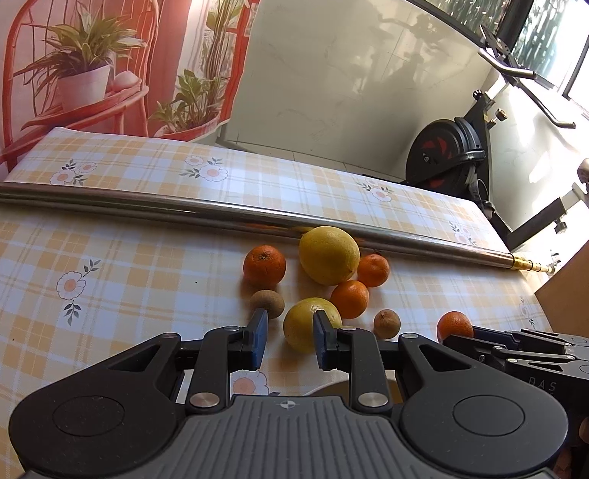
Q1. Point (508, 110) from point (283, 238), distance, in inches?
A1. Approximately 56.9 in.

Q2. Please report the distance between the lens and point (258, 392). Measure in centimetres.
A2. Point (258, 392) sits about 19.6 cm away.

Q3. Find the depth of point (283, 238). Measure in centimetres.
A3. Its depth is about 31.8 cm.

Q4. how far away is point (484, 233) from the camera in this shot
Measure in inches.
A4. Looks like 19.7 in.

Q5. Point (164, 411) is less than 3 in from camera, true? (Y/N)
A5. Y

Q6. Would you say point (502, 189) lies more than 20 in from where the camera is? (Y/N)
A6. Y

